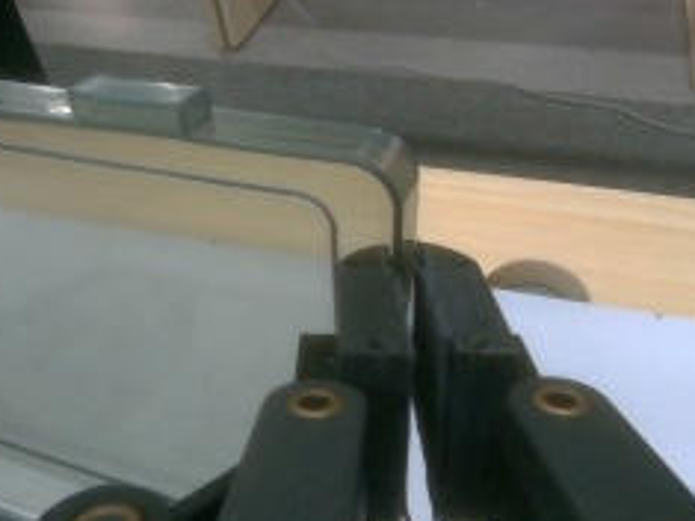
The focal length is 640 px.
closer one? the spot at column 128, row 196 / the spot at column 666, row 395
The spot at column 128, row 196.
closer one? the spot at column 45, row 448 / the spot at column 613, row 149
The spot at column 45, row 448.
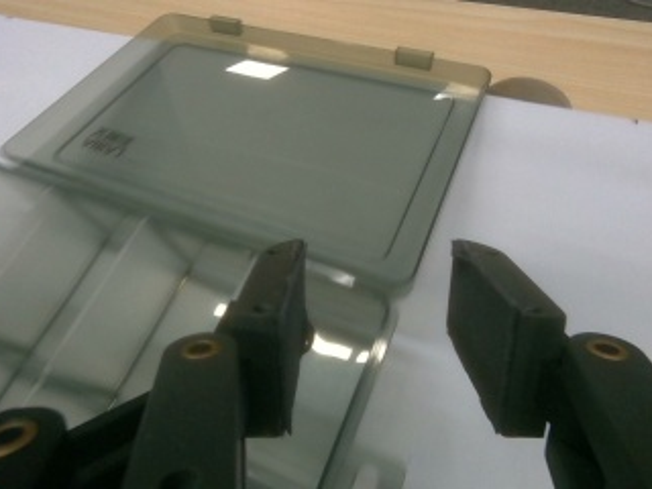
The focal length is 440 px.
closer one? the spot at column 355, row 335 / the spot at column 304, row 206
The spot at column 355, row 335.
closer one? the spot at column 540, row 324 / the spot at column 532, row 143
The spot at column 540, row 324.
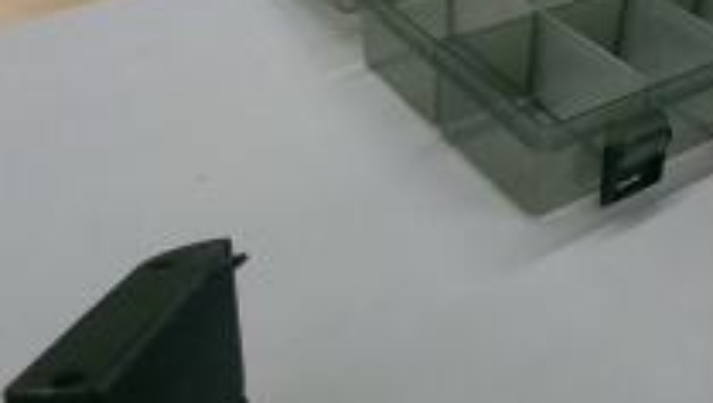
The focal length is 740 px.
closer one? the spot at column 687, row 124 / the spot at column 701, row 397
The spot at column 701, row 397.
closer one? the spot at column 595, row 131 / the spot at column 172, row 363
The spot at column 172, row 363.
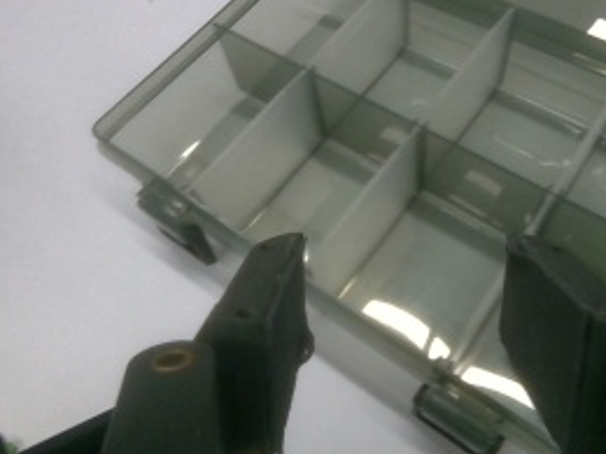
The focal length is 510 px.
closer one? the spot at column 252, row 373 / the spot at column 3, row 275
The spot at column 252, row 373.
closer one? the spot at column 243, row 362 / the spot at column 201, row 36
The spot at column 243, row 362.
